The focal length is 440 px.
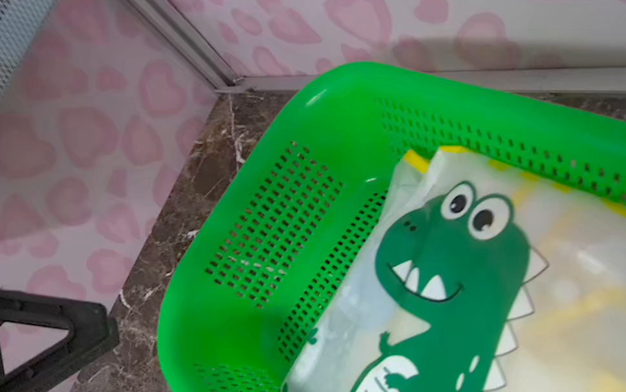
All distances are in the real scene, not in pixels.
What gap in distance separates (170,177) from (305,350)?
0.429 metres

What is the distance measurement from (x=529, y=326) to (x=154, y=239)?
1.638 feet

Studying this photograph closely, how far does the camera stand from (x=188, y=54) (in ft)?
2.106

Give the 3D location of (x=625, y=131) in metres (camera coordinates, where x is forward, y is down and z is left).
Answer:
(0.205, -0.026, -0.143)

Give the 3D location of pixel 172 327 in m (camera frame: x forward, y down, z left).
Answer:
(0.331, 0.097, 0.110)

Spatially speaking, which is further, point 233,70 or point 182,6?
point 233,70

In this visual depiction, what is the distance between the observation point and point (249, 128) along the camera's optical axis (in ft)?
1.890

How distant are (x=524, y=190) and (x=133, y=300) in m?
0.487

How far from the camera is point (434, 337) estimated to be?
0.799 ft

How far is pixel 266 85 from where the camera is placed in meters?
0.617

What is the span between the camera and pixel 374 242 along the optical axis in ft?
1.037

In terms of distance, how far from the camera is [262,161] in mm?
365

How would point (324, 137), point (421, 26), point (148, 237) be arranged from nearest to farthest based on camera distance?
point (324, 137)
point (421, 26)
point (148, 237)

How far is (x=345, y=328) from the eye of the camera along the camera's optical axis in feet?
0.976

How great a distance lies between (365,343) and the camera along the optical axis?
10.97 inches

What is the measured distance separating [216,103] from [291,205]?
0.319 m

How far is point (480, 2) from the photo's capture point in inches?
14.64

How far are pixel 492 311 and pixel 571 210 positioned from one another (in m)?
0.061

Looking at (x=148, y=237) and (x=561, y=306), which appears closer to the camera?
(x=561, y=306)

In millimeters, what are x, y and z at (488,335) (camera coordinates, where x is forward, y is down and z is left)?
(222, 69, -93)

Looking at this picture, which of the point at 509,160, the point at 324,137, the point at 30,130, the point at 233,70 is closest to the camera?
the point at 509,160

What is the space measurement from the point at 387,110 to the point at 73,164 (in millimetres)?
434
